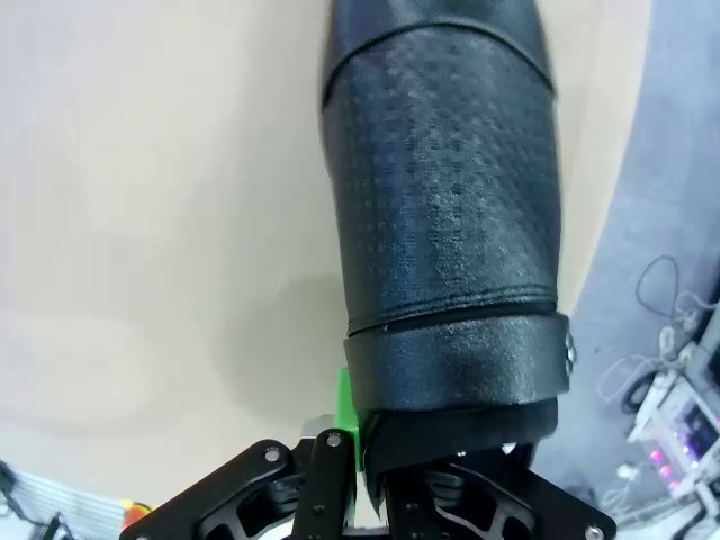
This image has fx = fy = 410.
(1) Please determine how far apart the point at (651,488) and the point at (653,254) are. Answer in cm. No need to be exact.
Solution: It comes to 214 cm.
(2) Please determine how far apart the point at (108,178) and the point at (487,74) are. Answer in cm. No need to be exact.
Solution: It comes to 16 cm.
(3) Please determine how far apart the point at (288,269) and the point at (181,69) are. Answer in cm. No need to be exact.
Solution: It comes to 10 cm.
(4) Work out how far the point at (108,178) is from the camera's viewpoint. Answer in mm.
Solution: 158 mm from the camera.
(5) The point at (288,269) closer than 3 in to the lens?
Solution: no
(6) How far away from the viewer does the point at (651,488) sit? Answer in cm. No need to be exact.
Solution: Somewhere near 214 cm.
